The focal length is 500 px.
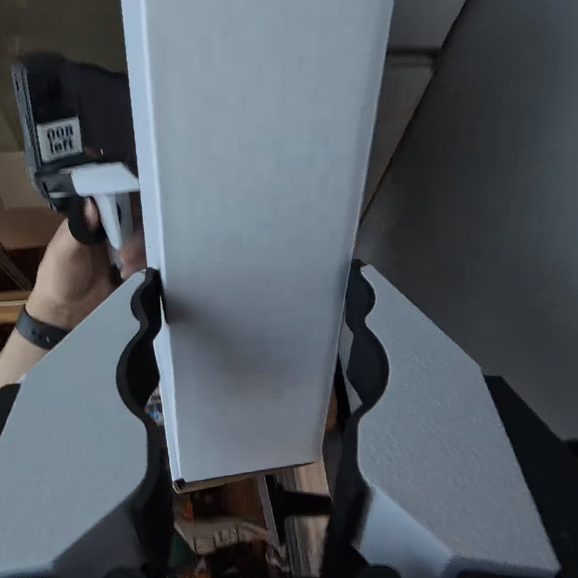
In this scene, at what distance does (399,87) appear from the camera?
0.636ft

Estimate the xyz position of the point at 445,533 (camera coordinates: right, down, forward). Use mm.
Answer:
(20, 33, 65)

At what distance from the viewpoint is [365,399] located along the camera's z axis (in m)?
0.108

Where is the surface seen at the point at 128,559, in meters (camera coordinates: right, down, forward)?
(-0.024, 0.040, 0.069)

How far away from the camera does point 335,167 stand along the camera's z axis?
0.404 ft

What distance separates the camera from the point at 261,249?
0.422 ft

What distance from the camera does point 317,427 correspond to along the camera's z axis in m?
0.165

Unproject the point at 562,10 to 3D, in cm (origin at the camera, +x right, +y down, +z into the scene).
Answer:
(7.1, -7.2, 13.8)

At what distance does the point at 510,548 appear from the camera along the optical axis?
0.210ft

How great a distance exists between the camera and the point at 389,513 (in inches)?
2.67

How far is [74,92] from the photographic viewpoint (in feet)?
1.298

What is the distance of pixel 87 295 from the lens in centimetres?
39.6
